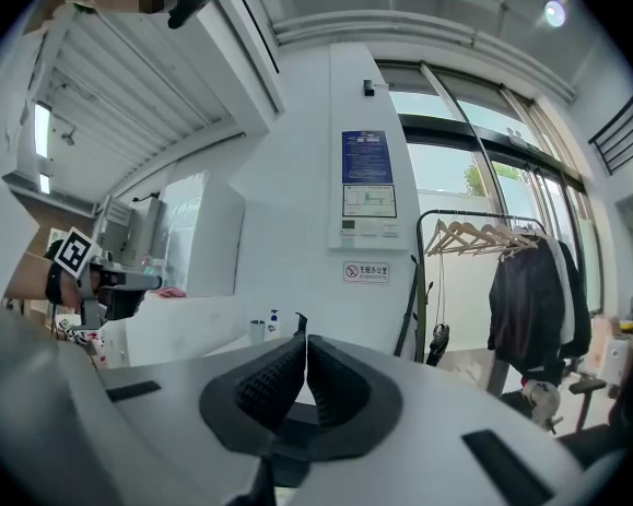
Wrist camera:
Does the spot at pixel (373, 355) appear closer to the camera than the spot at pixel (450, 268) in this picture?
Answer:
yes
In this picture, how far from the camera is the spot at pixel (183, 151)? (Unit: cm) Tell me briefly.
Answer:
138.0 cm, roughly.
Can you tell how far the spot at pixel (168, 178) is from the camera? (Unit: cm) Tell me briefly.
Answer:
143.4 cm, roughly.
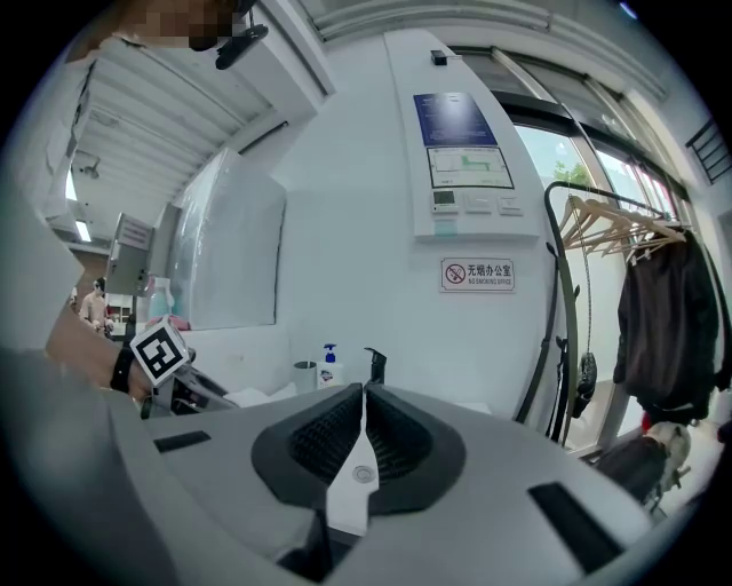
Does the spot at pixel (285, 238) appear closer to the camera than the spot at pixel (403, 287) in this picture?
Answer:
no
In this picture, how far from the camera is the spot at pixel (320, 153)? (Unit: cm) Tell me briefly.
Answer:
74.5 cm, roughly.
Can you tell how far the spot at pixel (375, 270) is from the camera? (Unit: cm) Tell me briefly.
Answer:
61.3 cm, roughly.
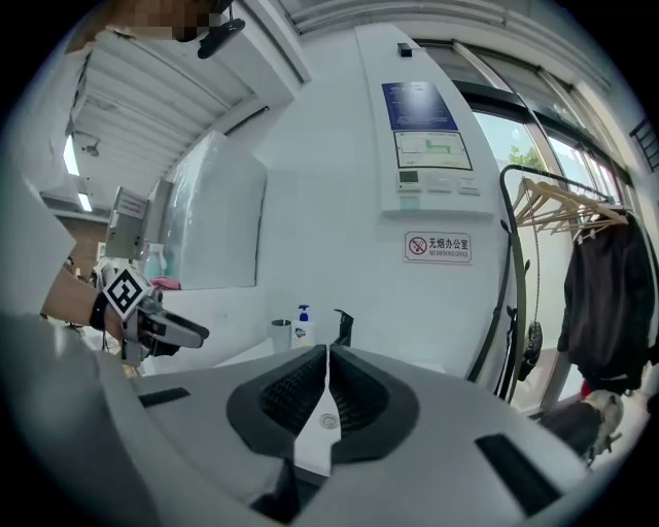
In this picture, how far from the camera is the spot at pixel (200, 355)? (Unit: cm) Tell me briefly.
Answer:
39.3 cm, roughly.
Can you tell how far the spot at pixel (418, 222) is from the camera? (Unit: cm) Tell me briefly.
Answer:
52.2 cm, roughly.
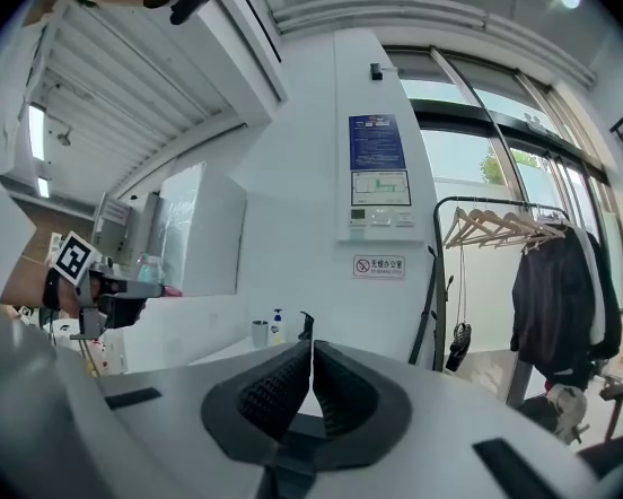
In this picture, how far from the camera is the spot at pixel (224, 365)? (Unit: cm) Tell me briefly.
Answer:
6.8 cm, roughly.
Can you tell how far the spot at pixel (176, 225) is from the camera? (Unit: cm) Tell me briefly.
Answer:
72.4 cm, roughly.
